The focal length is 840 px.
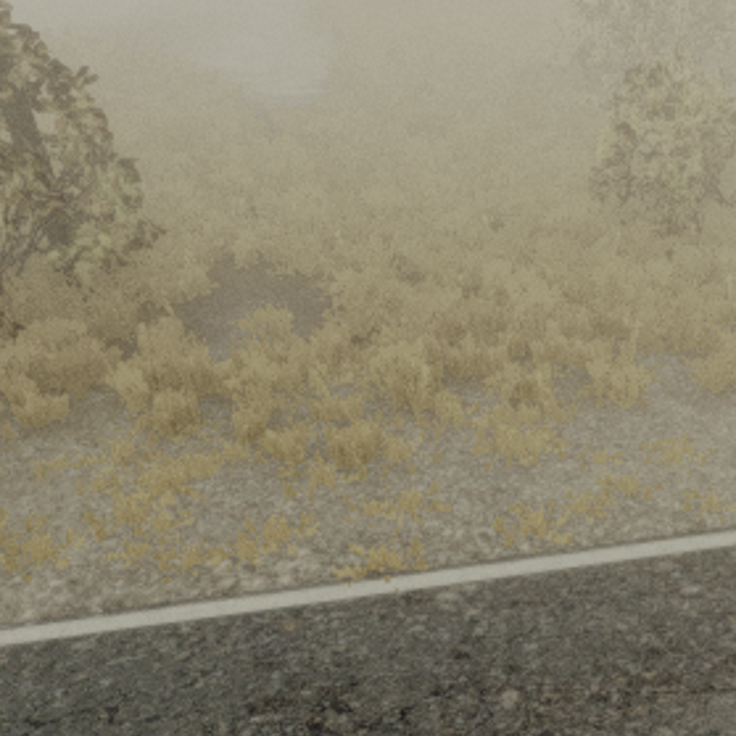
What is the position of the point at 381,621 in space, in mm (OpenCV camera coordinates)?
(77, 1652, 5393)

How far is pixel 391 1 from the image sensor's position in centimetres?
2880

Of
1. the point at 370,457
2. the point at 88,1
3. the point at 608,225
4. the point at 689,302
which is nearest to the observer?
the point at 370,457

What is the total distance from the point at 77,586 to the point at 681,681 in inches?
169

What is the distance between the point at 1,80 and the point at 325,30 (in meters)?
18.8

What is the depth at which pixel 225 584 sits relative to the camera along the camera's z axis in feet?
20.1

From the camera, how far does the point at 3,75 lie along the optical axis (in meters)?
9.89

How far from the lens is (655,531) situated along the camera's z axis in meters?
6.02

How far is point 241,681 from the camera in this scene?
16.6ft

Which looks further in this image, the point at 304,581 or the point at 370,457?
the point at 370,457

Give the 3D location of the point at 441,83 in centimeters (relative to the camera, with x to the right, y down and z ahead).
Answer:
(177, -597, 1996)

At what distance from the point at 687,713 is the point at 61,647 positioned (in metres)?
3.95

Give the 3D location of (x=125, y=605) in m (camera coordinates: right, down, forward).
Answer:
(-1.66, 1.68, 6.07)

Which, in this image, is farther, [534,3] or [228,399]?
[534,3]

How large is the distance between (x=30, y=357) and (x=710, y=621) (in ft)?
22.8

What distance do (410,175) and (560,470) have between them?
7.01 m

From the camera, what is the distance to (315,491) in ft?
23.2

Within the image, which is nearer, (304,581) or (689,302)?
(304,581)

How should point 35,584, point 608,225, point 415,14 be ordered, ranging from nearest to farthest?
point 35,584 → point 608,225 → point 415,14

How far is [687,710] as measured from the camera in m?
4.31

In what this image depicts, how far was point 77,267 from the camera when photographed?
10.3 meters

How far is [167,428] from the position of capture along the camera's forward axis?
8015 millimetres

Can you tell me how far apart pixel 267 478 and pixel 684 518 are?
11.3 ft
